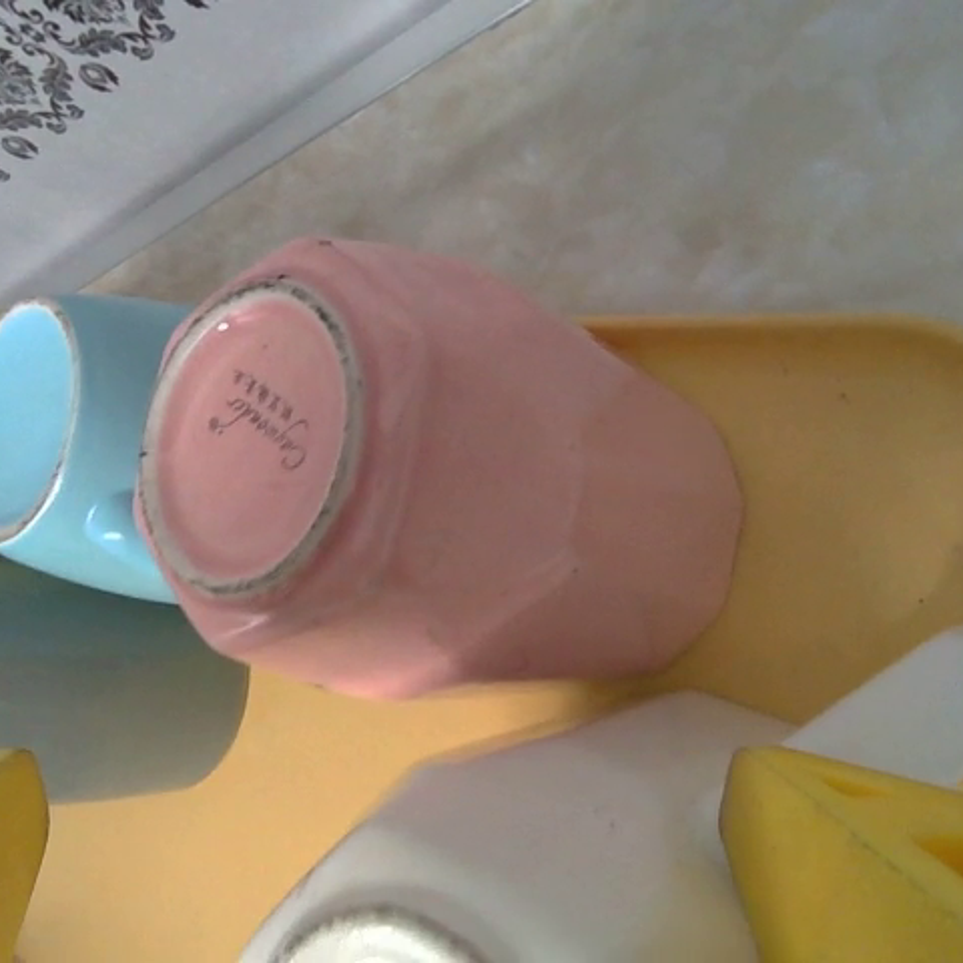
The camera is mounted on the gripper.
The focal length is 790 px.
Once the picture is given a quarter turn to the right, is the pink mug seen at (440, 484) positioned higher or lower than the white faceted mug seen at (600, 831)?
higher
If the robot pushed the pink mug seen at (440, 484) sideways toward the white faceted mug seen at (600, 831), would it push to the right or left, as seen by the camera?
right
